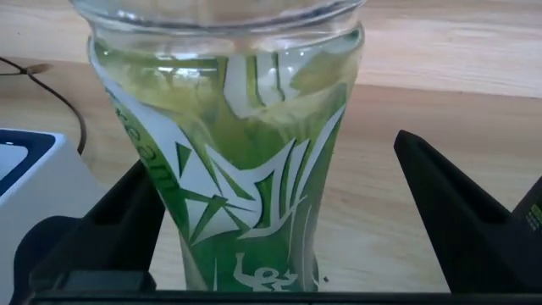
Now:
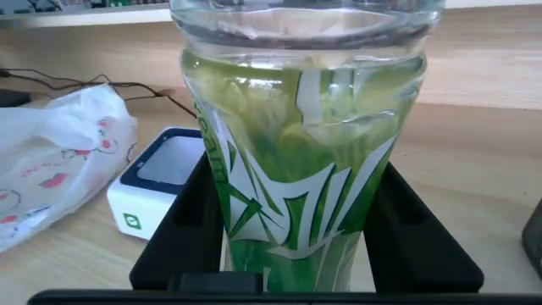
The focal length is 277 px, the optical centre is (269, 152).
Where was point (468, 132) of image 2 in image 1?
[405, 119]
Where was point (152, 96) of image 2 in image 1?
[17, 73]
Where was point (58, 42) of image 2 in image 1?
out of view
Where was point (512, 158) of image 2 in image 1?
[452, 151]
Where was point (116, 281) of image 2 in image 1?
out of view
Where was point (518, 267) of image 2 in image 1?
out of view
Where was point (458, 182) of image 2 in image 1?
[394, 186]
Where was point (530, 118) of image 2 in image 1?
[466, 102]
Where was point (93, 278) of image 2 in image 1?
out of view
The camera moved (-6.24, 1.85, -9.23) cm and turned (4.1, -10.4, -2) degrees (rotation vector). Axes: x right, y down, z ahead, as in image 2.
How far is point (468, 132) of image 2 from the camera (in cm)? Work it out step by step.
Same point in image 1: (405, 119)
Lens distortion: small
With the camera's turn undone = (405, 119) rotated by (-4.1, 10.4, 2) degrees = (474, 143)
Shift in y = 143 − 132 = 11 px
Pixels from centre = 143 − 152 = -9 px
Depth = (focal length × move down − pixels from centre × move ahead) ÷ shift = (277 × 1.85 − (-9) × (-9.23)) ÷ 11 = (512.45 − 83.07) ÷ 11 = 429.38 ÷ 11 = 39.0 cm
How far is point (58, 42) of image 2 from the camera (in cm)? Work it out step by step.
Same point in image 1: out of view, so can't triangulate
Depth ≈ 70.3 cm
